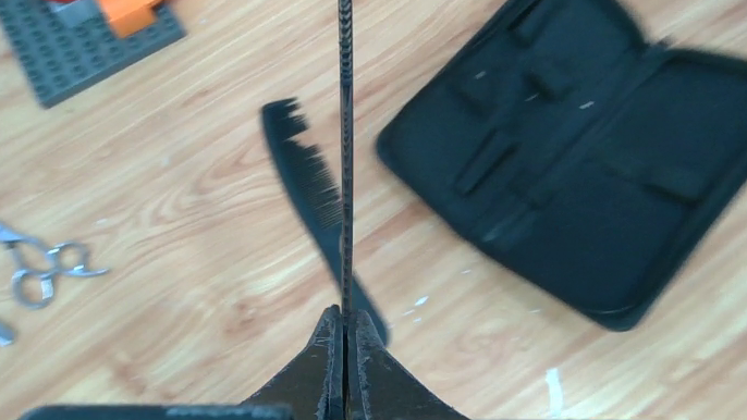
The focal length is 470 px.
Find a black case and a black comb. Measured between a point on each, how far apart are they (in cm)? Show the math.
Black case: pixel (582, 140), depth ≈ 33.8 cm
Black comb: pixel (306, 175), depth ≈ 35.0 cm
Offset in the image plane ≈ 20.1 cm
Depth offset = 35.0 - 33.8 = 1.2 cm
Total distance = √(offset in the image plane² + depth offset²) = √(20.1² + 1.2²) = 20.1 cm
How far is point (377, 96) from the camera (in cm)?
36.3
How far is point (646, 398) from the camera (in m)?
0.307
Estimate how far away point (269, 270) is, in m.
0.336
